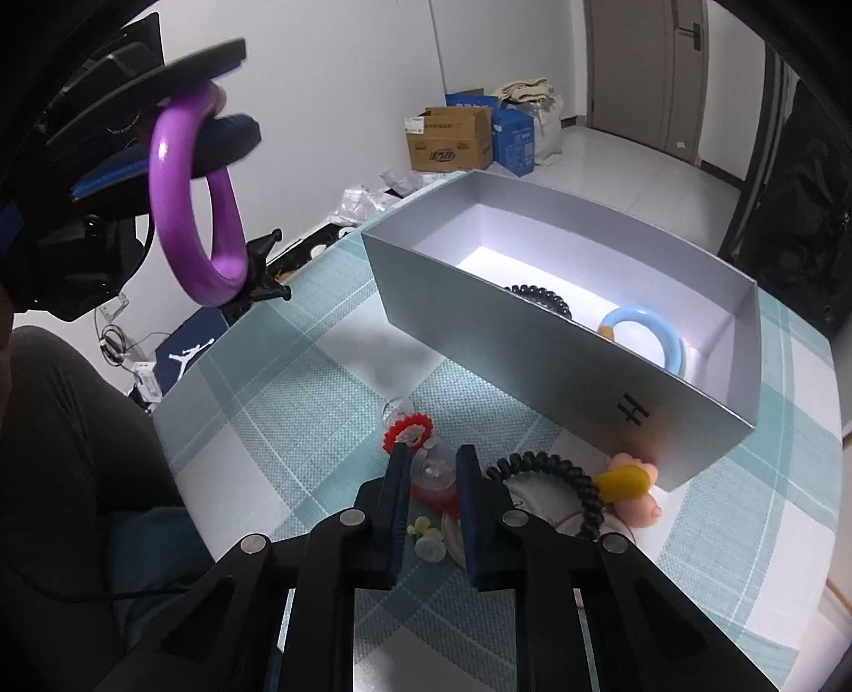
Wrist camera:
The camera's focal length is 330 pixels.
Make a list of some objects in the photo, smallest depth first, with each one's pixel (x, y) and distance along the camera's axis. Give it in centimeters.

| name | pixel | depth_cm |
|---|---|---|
| small yellow flower toy | [429, 546] | 11.3 |
| black coiled hair tie | [582, 485] | 11.4 |
| light blue ring | [671, 343] | 14.9 |
| black coiled hair tie | [548, 299] | 18.3 |
| gray box | [512, 281] | 20.3 |
| blue box | [207, 324] | 72.3 |
| brown cardboard box | [445, 139] | 89.1 |
| blue box | [513, 141] | 102.8 |
| white bag | [546, 113] | 103.6 |

